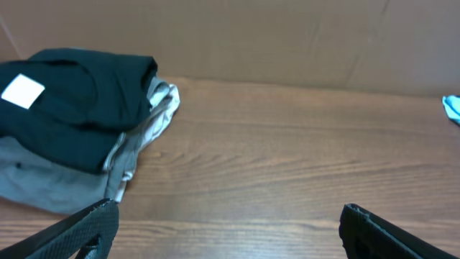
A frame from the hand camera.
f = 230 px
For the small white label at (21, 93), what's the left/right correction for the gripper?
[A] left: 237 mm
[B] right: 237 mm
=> A
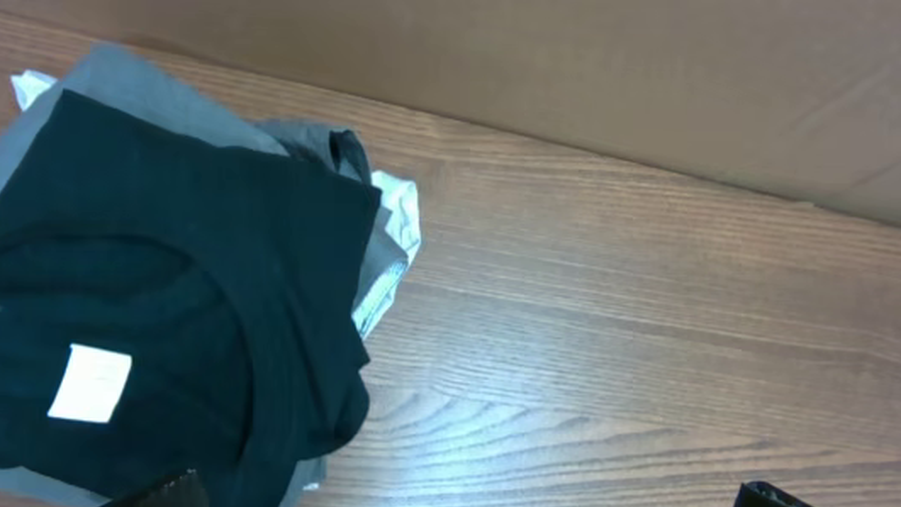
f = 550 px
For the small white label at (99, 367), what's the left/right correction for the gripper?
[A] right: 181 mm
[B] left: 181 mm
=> B
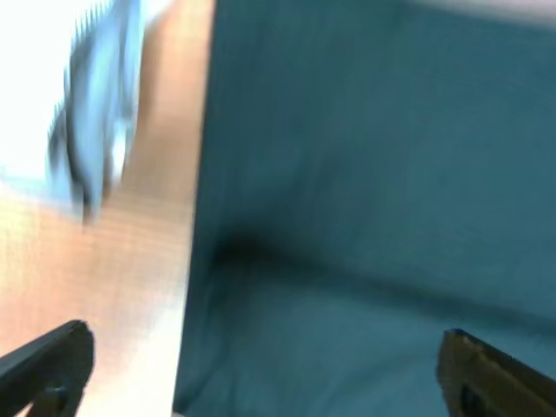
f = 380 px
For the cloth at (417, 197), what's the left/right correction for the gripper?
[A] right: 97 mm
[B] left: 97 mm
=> A
